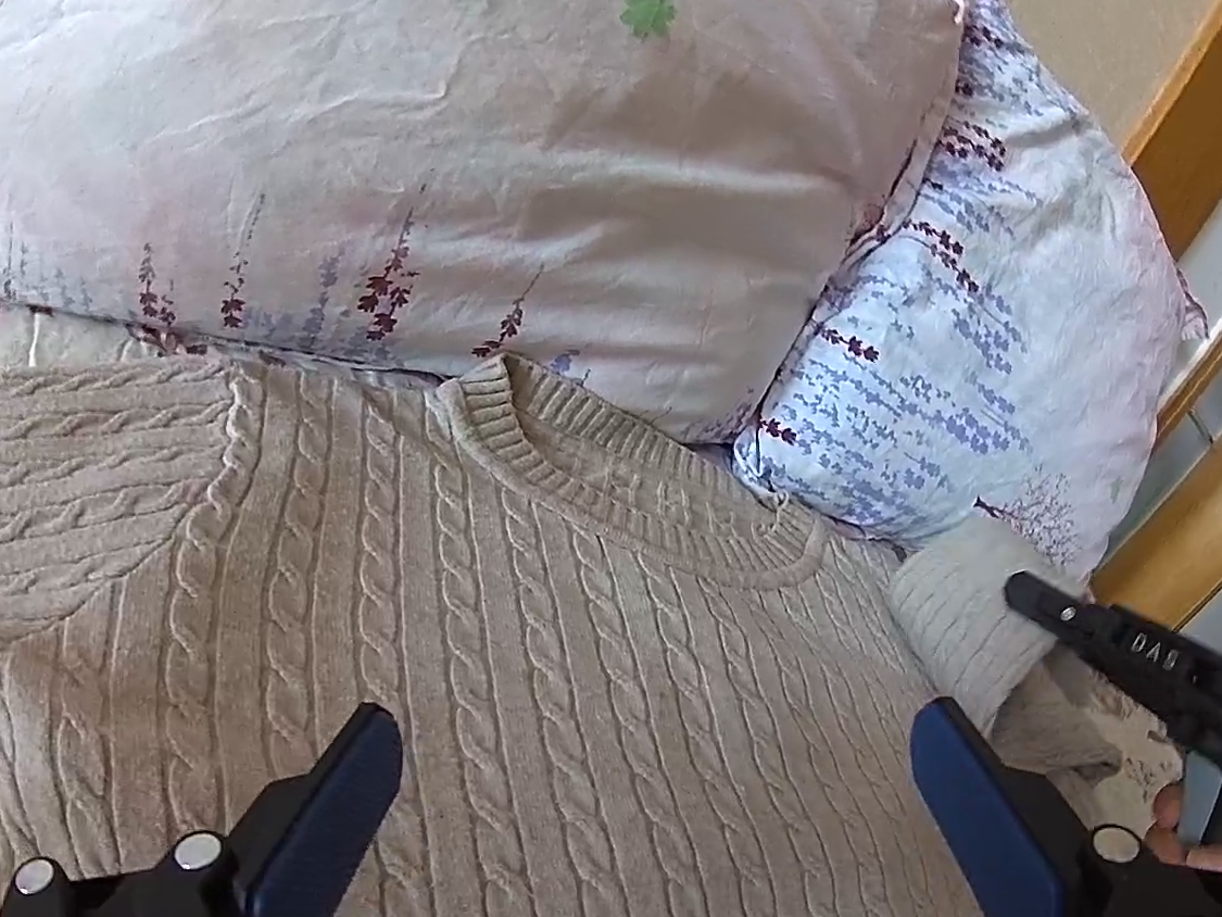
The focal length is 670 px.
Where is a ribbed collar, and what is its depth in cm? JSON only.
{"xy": [632, 497], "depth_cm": 32.0}
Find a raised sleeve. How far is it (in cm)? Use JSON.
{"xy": [964, 616], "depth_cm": 30.9}
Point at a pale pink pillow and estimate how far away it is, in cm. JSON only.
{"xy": [404, 105], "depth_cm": 18.4}
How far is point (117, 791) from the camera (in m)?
0.11
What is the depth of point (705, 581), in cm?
29.4
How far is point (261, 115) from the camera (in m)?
0.17
